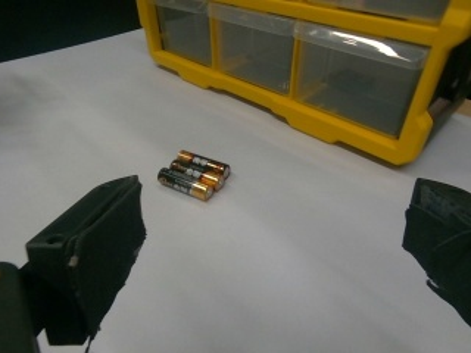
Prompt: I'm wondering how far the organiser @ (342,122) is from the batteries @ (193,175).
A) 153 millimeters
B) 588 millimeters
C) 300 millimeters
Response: A)

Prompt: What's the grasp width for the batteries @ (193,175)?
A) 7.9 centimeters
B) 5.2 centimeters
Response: B)

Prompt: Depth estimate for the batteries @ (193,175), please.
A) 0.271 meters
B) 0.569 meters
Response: A)

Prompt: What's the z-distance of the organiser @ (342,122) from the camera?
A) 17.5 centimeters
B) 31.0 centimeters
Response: B)

